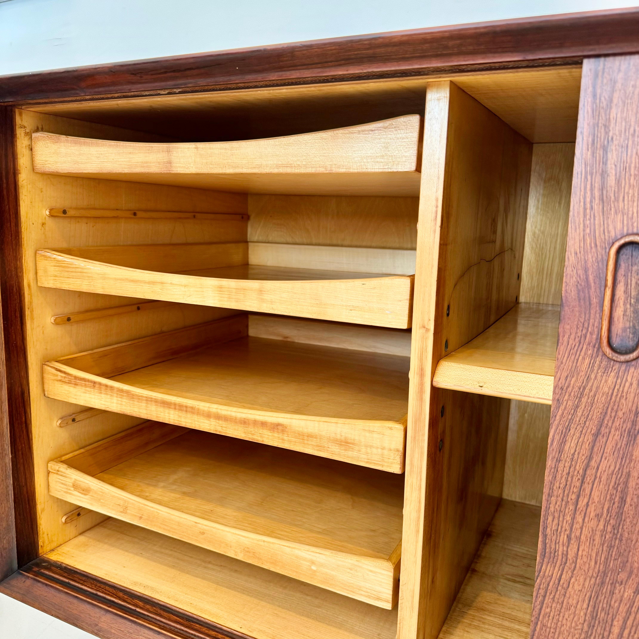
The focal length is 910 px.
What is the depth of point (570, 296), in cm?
89.4
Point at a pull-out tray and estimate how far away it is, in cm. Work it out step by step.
Location: (255, 160)
Edges: (35, 160), (418, 160)
Apparent size = 418 - 35 = 383 px
Actual size ≈ 44.0 cm
Distance from the camera = focal length * actual size / apparent size = 910 * 44.0 / 383 = 104.5 cm
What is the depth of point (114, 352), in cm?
130.2
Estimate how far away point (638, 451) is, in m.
0.883
